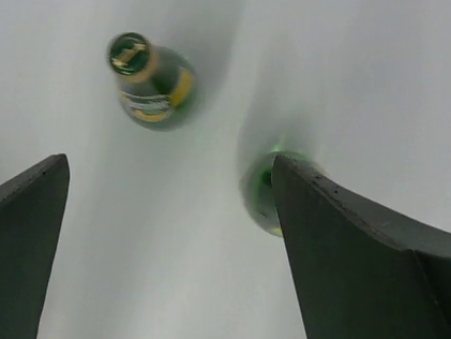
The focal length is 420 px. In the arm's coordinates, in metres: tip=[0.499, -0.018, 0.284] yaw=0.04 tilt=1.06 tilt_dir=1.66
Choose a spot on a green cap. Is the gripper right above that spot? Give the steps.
Green cap: at (131, 55)
Spot straight below the gripper: (198, 176)
Offset right in the picture ~ -0.029 m
Offset up in the picture ~ 0.064 m
Picture right, in the arm's axes = (cos(yaw), sin(yaw)) = (cos(0.04), sin(0.04)) = (0.999, 0.040)
Picture up, in the arm's axes = (-sin(yaw), cos(yaw)) = (-0.040, 0.999)
Move = offset right * picture right + offset up * picture up = -0.029 * (0.999, 0.040) + 0.064 * (-0.040, 0.999) = (-0.032, 0.063) m
New position = tip + move = (0.499, -0.018) + (-0.032, 0.063) = (0.467, 0.045) m
Distance to move = sqrt((-0.032)**2 + 0.063**2) = 0.071 m
Lined up (within 0.02 m)? 0.071 >= 0.02, so no
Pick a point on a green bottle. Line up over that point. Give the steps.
Green bottle: at (257, 186)
Spot straight below the gripper: (198, 176)
Offset right in the picture ~ 0.050 m
Offset up in the picture ~ -0.010 m
Picture right, in the arm's axes = (cos(yaw), sin(yaw)) = (cos(0.04), sin(0.04)) = (0.999, 0.040)
Picture up, in the arm's axes = (-sin(yaw), cos(yaw)) = (-0.040, 0.999)
Move = offset right * picture right + offset up * picture up = 0.050 * (0.999, 0.040) + (-0.010) * (-0.040, 0.999) = (0.050, -0.008) m
New position = tip + move = (0.499, -0.018) + (0.050, -0.008) = (0.549, -0.026) m
Distance to move = sqrt(0.050**2 + (-0.008)**2) = 0.051 m
Lined up already (within 0.02 m)? 0.051 >= 0.02, so no
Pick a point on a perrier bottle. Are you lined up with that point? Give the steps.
Perrier bottle: at (154, 78)
Spot straight below the gripper: (198, 176)
Offset right in the picture ~ -0.021 m
Offset up in the picture ~ 0.059 m
Picture right, in the arm's axes = (cos(yaw), sin(yaw)) = (cos(0.04), sin(0.04)) = (0.999, 0.040)
Picture up, in the arm's axes = (-sin(yaw), cos(yaw)) = (-0.040, 0.999)
Move = offset right * picture right + offset up * picture up = -0.021 * (0.999, 0.040) + 0.059 * (-0.040, 0.999) = (-0.023, 0.058) m
New position = tip + move = (0.499, -0.018) + (-0.023, 0.058) = (0.476, 0.040) m
Distance to move = sqrt((-0.023)**2 + 0.058**2) = 0.062 m
Lined up (within 0.02 m)? 0.062 >= 0.02, so no
